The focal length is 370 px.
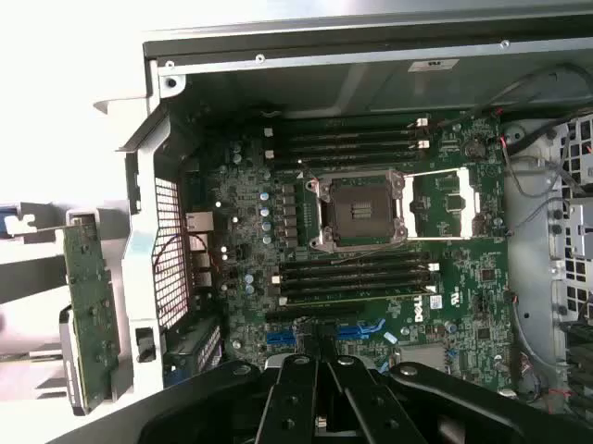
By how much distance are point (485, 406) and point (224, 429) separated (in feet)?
0.21

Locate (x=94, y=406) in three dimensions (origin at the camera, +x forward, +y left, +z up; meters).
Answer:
(0.305, 0.170, -0.152)

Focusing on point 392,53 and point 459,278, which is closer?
point 392,53

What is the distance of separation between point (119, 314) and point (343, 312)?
224 millimetres

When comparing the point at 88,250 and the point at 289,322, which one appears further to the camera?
the point at 289,322

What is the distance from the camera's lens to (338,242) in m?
0.35

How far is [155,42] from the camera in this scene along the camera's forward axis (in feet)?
0.64

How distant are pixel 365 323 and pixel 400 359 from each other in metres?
0.05

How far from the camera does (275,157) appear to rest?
1.138 ft

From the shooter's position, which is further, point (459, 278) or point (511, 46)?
point (459, 278)

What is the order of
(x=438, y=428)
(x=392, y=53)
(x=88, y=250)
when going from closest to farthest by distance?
(x=438, y=428), (x=392, y=53), (x=88, y=250)

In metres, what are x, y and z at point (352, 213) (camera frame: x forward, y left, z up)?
(0.351, -0.055, 0.013)

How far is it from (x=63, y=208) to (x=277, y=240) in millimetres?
218

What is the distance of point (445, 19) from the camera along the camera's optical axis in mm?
201

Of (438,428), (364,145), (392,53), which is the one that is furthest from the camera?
(364,145)

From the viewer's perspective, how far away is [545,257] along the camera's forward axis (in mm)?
373

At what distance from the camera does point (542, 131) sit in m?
0.37

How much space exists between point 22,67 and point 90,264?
0.718ft

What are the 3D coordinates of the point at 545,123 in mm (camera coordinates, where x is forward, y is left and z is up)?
(370, -256, 106)

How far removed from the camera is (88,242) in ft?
1.03

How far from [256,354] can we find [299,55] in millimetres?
271

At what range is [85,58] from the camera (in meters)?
0.36

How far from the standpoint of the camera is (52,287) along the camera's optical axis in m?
0.33
